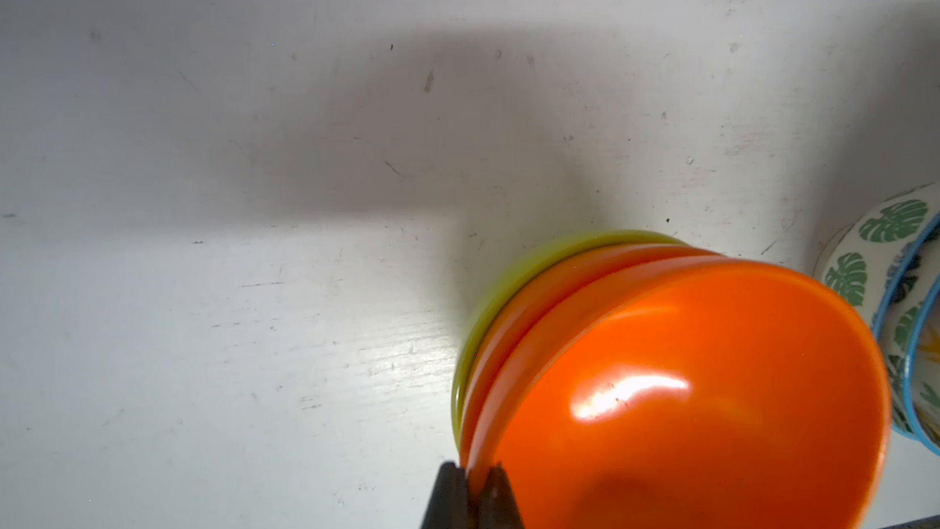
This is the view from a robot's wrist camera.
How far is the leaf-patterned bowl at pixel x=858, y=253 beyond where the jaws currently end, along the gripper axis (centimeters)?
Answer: About 9.4 cm.
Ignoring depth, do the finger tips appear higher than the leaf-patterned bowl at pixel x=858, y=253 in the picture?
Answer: No.
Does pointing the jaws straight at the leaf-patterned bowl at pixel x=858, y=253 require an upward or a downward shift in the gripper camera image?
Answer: Up.
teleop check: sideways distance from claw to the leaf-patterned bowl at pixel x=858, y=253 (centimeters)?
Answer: Right: 17.4 cm.
